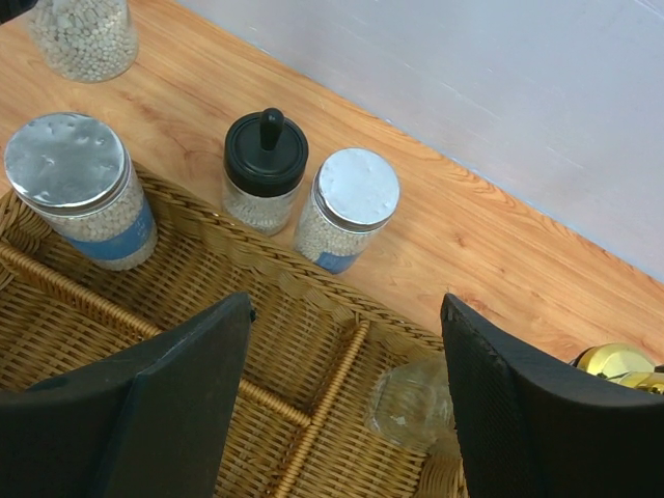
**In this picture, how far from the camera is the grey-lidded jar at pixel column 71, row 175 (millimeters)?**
235 mm.

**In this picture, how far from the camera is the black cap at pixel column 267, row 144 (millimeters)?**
319 mm.

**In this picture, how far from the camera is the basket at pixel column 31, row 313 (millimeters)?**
341 mm.

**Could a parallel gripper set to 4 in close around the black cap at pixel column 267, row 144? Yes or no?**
Yes.

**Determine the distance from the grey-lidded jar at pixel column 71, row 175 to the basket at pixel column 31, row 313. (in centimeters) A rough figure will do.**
17 cm.

